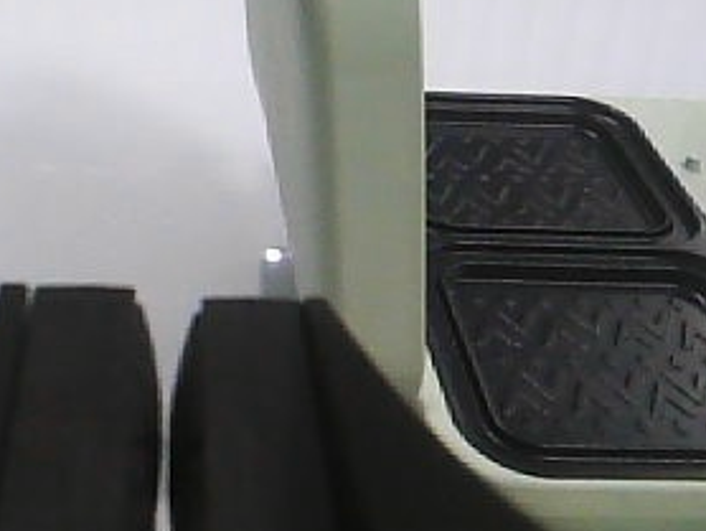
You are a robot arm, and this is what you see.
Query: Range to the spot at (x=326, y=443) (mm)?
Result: Around 95mm.
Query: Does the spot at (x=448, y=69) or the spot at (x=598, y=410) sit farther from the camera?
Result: The spot at (x=448, y=69).
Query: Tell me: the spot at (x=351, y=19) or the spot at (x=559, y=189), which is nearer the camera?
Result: The spot at (x=351, y=19).
